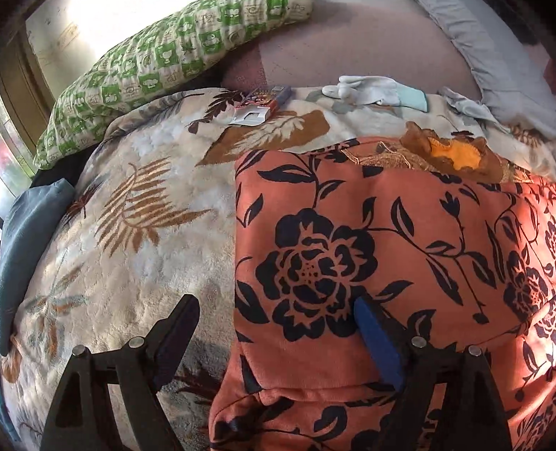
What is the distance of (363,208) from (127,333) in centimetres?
19.4

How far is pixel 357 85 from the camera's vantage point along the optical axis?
11.16 inches

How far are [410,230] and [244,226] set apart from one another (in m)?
0.11

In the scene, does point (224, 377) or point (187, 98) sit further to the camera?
point (187, 98)

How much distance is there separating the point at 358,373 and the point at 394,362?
0.03 m

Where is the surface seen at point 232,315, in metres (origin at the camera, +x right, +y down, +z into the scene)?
(-0.029, 0.057, 0.130)

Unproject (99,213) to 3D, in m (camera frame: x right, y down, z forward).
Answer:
(-0.230, -0.019, 0.217)

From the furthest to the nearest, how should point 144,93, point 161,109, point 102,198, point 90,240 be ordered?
1. point 161,109
2. point 144,93
3. point 102,198
4. point 90,240

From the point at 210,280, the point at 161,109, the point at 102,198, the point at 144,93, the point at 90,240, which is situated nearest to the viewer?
the point at 210,280

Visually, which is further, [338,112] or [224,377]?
[338,112]

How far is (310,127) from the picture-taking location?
0.823 feet

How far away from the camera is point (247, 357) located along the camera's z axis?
0.10 meters

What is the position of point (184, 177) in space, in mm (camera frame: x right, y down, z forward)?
(-102, -54, 225)

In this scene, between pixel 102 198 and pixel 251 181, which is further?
pixel 102 198

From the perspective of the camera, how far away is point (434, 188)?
0.456 feet

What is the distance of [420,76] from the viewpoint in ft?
0.89

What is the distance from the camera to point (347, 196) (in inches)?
5.70

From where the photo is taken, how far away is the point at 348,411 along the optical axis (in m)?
0.08

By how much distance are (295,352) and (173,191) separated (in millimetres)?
195

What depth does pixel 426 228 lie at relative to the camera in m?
0.12

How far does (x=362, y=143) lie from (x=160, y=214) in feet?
0.69

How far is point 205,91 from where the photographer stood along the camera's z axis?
0.32 metres
